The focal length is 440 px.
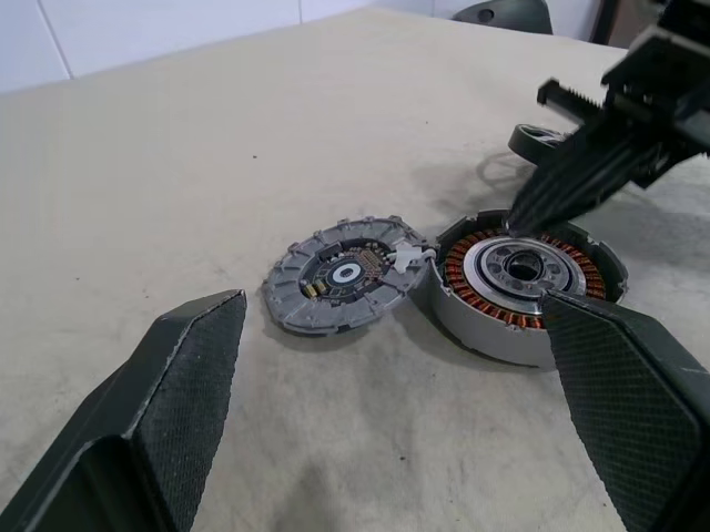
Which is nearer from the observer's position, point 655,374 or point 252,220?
point 655,374

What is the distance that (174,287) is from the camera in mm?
255

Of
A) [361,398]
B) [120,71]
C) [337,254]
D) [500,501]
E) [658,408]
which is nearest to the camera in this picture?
[658,408]

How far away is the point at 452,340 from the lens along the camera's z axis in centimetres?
21.3

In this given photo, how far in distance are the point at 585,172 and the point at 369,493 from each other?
0.551ft

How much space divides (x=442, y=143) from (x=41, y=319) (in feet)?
1.040

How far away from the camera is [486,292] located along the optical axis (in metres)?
0.208

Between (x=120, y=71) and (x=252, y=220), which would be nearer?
(x=252, y=220)

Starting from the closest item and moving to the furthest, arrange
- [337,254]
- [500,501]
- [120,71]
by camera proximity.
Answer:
[500,501], [337,254], [120,71]

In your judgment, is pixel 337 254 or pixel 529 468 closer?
pixel 529 468

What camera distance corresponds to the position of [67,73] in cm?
52.3

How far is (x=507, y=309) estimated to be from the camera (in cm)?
20.0

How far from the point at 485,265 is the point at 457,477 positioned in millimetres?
103

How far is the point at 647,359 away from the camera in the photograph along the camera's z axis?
0.067 m

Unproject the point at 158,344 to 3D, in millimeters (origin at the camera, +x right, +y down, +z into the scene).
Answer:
(-31, 12, 71)

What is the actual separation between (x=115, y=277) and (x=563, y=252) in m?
0.256

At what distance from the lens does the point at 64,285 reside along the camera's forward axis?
257 millimetres

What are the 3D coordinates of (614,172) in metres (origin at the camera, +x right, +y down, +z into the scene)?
(0.119, -0.043, 0.195)

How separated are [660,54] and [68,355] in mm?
310

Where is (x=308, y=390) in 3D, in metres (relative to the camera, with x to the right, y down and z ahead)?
(-0.020, 0.056, 0.199)

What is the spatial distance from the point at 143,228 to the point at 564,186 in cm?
25.8

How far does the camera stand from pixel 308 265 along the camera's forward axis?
0.837 feet

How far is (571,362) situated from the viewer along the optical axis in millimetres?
91
